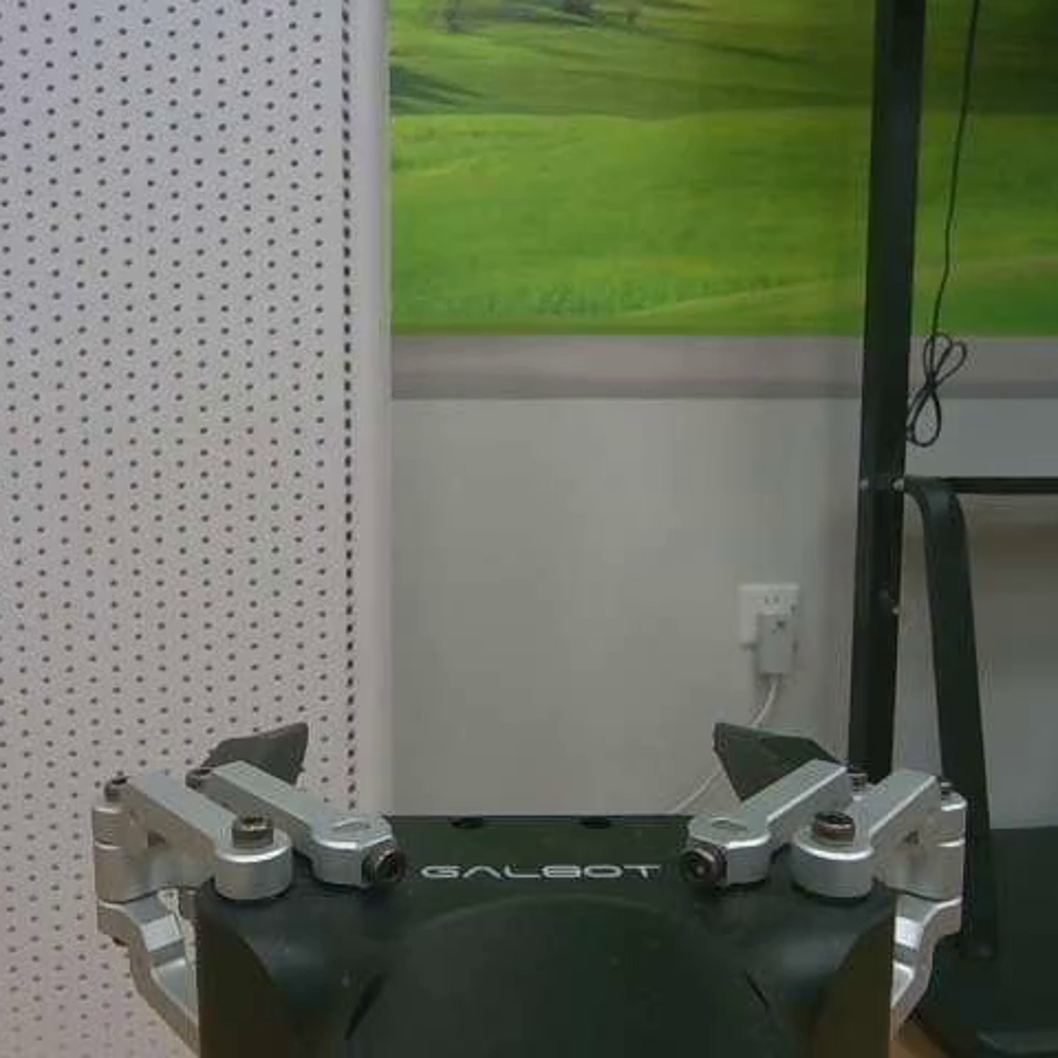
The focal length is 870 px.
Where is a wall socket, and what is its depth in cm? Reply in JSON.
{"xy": [776, 600], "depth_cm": 120.7}
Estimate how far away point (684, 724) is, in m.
1.225
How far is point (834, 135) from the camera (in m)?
1.164
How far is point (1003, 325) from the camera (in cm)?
119.9
